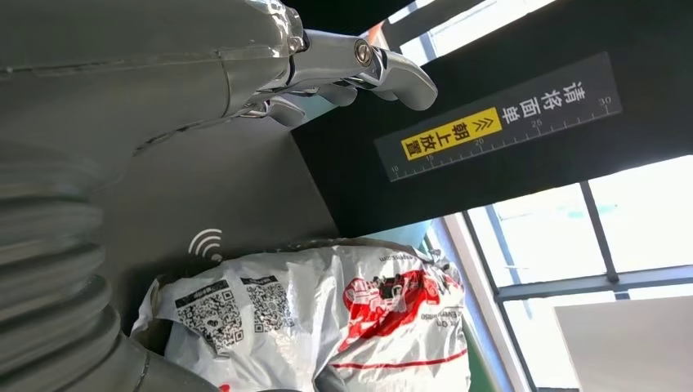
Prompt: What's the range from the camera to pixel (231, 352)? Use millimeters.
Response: Pixel (231, 352) sits about 186 mm away.

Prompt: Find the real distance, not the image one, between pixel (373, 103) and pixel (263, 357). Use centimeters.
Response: They're about 23.9 cm apart.

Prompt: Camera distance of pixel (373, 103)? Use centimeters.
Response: It's roughly 33.7 cm from the lens.

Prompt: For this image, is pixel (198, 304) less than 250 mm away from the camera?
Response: Yes.

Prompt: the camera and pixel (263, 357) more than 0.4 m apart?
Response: No.

